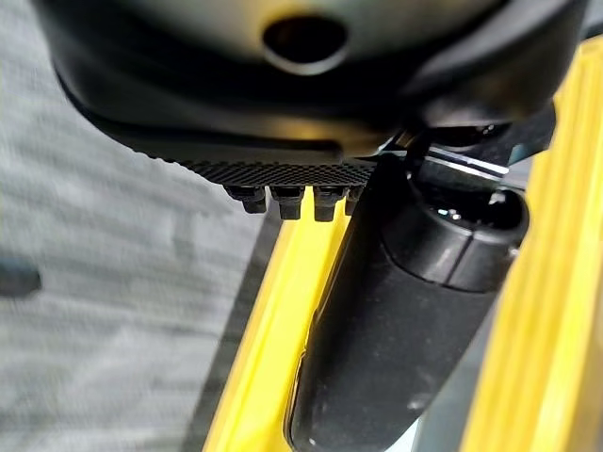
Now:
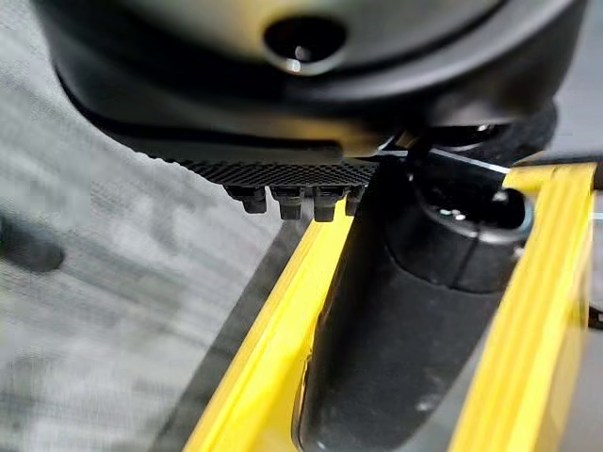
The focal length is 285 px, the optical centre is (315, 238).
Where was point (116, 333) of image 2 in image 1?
[119, 341]
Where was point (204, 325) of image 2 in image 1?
[210, 317]
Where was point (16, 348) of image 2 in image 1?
[22, 373]
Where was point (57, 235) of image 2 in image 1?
[27, 257]
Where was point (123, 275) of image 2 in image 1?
[111, 283]
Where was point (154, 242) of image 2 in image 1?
[135, 243]
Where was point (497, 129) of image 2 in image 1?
on the gripper
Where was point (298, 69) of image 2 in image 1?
moved
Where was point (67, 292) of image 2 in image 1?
[57, 310]
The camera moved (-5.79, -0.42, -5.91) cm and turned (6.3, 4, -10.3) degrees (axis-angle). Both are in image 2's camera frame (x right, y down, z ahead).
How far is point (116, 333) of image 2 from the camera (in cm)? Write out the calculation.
Match in image 1: (119, 341)
Lens distortion: small
Without the rotation = (119, 341) rotated by (-6.3, -4, 10.3) degrees = (59, 342)
Shift in x = 59 − 116 = -57 px
Pixels from centre = 59 − 315 = -256 px
Depth = (focal length × move right − pixels from centre × move ahead) / shift = (285 × (-5.79) − (-256) × (-5.91)) / (-57) = (-1650.15 − 1512.96) / (-57) = -3163.11 / (-57) = 55.5 cm
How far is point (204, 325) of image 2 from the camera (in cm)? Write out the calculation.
Match in image 1: (210, 317)
Lens distortion: small
Without the rotation = (210, 317) rotated by (-6.3, -4, 10.3) degrees = (166, 331)
Shift in x = 166 − 204 = -38 px
Pixels from centre = 166 − 315 = -149 px
Depth = (focal length × move right − pixels from centre × move ahead) / shift = (285 × (-5.79) − (-149) × (-5.91)) / (-38) = (-1650.15 − 880.59) / (-38) = -2530.74 / (-38) = 66.6 cm
